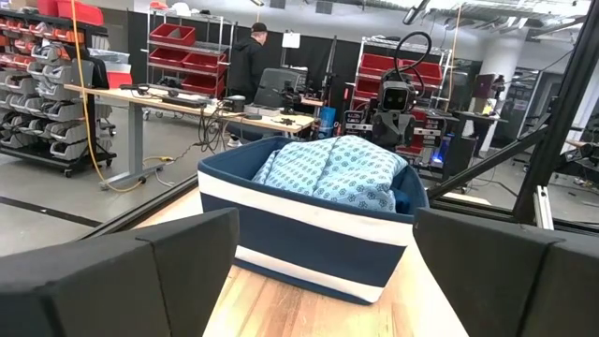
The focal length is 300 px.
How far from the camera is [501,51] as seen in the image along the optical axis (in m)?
4.136

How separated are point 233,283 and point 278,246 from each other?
78 millimetres

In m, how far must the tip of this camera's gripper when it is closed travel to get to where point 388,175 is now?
0.262

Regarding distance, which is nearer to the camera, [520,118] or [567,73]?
[567,73]

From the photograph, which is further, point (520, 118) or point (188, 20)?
point (188, 20)

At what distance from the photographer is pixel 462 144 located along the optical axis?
3677 mm

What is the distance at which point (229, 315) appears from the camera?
0.329 metres

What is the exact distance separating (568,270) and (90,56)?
9.259 ft

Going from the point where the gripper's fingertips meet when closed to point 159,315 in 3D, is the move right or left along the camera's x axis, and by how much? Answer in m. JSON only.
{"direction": "left", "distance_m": 0.037}

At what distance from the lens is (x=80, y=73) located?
2069 mm

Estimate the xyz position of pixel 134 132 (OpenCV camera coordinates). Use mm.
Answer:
(-1428, -329, 2563)

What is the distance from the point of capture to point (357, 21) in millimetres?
4503

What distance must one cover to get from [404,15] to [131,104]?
13.057 feet

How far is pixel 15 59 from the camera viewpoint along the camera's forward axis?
2.409 meters

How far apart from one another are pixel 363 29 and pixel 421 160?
7.090ft

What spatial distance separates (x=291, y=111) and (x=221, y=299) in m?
2.273

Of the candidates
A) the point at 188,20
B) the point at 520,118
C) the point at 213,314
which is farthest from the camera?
the point at 188,20

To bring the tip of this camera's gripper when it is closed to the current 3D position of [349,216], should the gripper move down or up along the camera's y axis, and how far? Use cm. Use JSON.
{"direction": "down", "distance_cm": 2.9}

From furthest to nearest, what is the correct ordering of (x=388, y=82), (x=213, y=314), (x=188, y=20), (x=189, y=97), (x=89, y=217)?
1. (x=188, y=20)
2. (x=189, y=97)
3. (x=89, y=217)
4. (x=388, y=82)
5. (x=213, y=314)

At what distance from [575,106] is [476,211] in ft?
0.943

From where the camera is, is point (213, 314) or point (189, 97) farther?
point (189, 97)

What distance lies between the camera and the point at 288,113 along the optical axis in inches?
95.88

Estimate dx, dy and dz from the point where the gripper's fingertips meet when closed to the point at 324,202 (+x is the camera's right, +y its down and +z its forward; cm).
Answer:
(1.3, 1.4, 21.2)

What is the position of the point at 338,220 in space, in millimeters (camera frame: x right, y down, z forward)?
(39, 53, 324)

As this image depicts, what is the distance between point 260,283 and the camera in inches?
15.21

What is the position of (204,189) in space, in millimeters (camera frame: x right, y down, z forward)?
(-120, 23, 372)

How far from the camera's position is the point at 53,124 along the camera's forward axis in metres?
2.415
